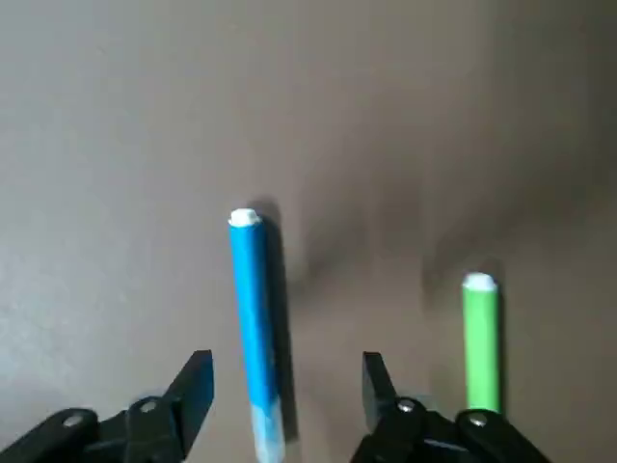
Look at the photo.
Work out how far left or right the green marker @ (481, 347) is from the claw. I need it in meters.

0.097 right

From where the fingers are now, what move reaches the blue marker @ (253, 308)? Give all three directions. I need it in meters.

0.019 left, then 0.016 up, then 0.026 forward

